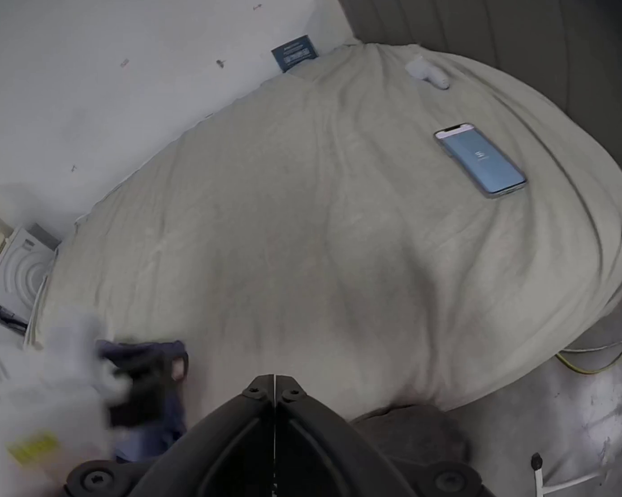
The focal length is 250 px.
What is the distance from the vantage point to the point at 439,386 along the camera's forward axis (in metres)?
0.177

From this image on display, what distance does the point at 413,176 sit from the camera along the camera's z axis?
0.313 meters

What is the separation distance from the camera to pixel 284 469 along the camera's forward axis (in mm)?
72

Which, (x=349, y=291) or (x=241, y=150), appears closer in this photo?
(x=349, y=291)

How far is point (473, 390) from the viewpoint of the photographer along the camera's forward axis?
163mm

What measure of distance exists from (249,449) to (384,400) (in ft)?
0.535

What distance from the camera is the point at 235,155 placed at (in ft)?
1.763

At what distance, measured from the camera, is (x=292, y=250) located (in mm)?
315

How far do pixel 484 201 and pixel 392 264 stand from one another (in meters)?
0.139

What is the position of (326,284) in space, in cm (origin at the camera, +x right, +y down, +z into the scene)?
(1.6, 3.8, 27.2)

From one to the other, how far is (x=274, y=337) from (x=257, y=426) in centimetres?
19.2

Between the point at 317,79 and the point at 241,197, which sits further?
the point at 317,79

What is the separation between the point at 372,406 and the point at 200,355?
209mm

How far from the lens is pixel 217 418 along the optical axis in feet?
0.212

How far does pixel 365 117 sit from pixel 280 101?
0.338 metres

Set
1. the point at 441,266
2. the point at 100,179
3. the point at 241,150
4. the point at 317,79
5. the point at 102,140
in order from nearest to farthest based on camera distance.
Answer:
the point at 441,266, the point at 241,150, the point at 317,79, the point at 102,140, the point at 100,179

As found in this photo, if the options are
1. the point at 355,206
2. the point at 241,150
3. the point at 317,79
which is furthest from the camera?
the point at 317,79

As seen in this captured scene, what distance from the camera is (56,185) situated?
93.7cm

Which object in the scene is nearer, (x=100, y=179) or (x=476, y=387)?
(x=476, y=387)

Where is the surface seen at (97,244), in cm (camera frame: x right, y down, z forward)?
(-69.9, -2.8, 64.2)

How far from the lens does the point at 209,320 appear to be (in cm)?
29.8

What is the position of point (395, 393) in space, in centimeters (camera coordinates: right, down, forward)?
(7.6, 12.1, 18.8)

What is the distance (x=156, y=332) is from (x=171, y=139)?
1087mm
